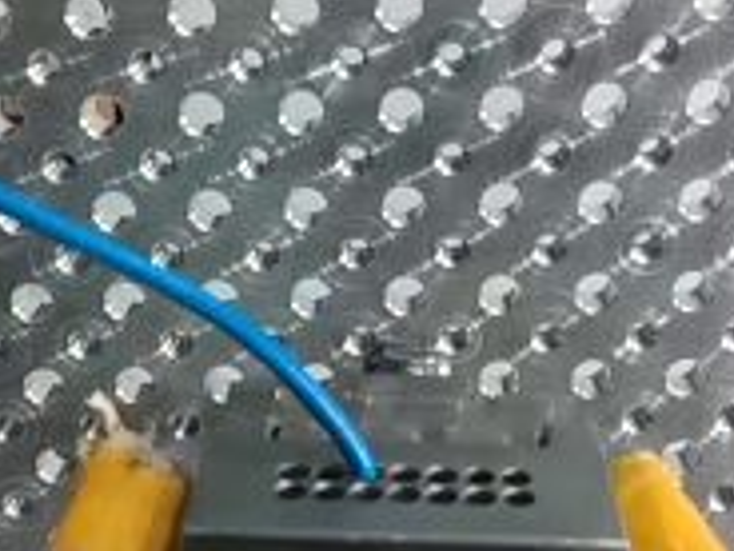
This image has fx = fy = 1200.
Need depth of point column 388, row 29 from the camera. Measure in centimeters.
23.3
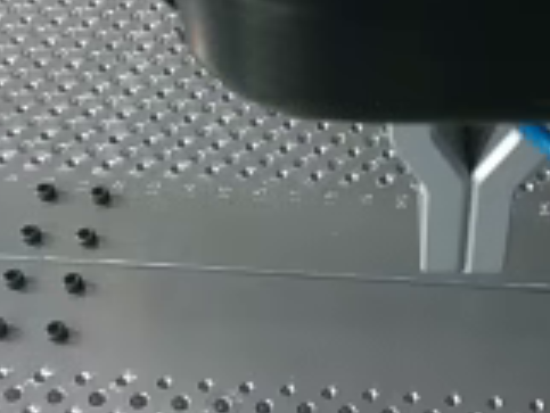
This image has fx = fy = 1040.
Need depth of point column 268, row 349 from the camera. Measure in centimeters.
51.7
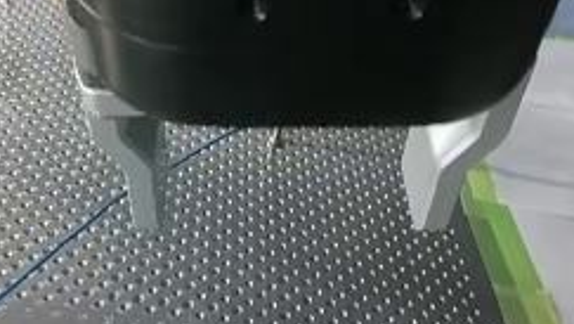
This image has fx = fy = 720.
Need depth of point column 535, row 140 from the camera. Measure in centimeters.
89.2
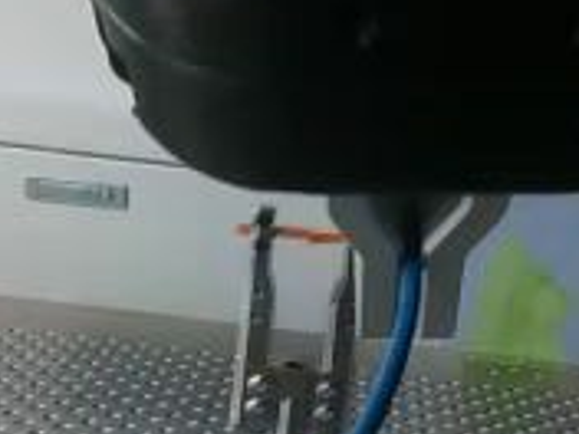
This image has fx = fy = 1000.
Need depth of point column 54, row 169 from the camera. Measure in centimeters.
115.0
